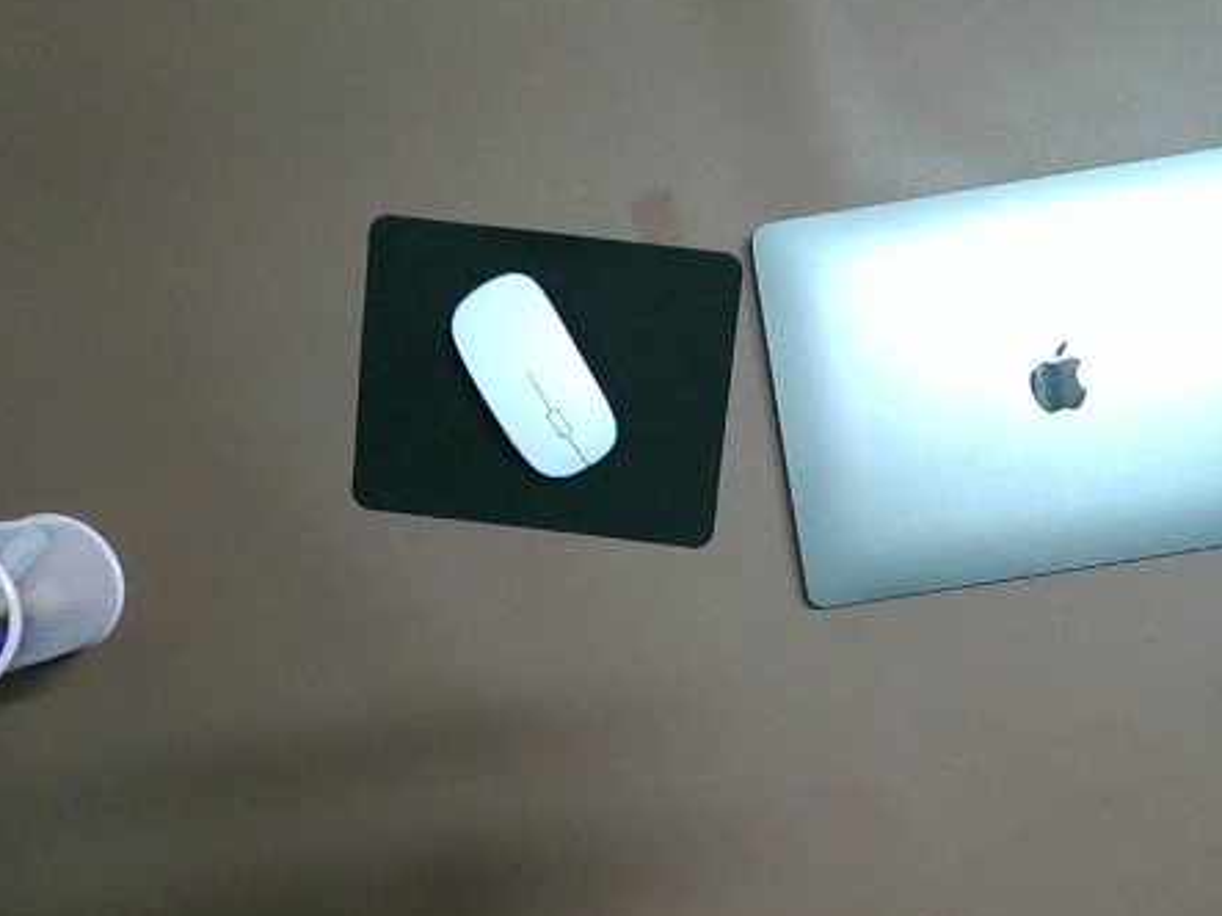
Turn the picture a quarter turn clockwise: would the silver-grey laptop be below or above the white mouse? below
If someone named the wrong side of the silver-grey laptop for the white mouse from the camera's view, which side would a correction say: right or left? left
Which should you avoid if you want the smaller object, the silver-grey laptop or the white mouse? the silver-grey laptop
